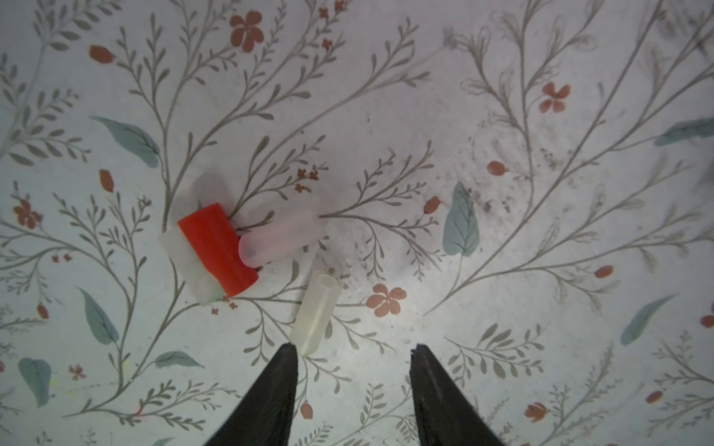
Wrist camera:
depth reading for the point at x=426, y=226 (inches) ... 4.5
camera-to-point at x=102, y=53 distance (inches) ... 4.1
camera-to-point at x=637, y=316 distance (inches) ... 4.8
camera range to the point at x=90, y=314 (inches) ... 5.3
the point at x=167, y=401 z distance from camera (inches) ... 5.7
the point at x=524, y=386 camera range (inches) ... 5.2
depth to the point at x=364, y=279 (inches) ... 4.8
line length the point at x=167, y=401 to the point at x=426, y=226 (inches) ... 6.9
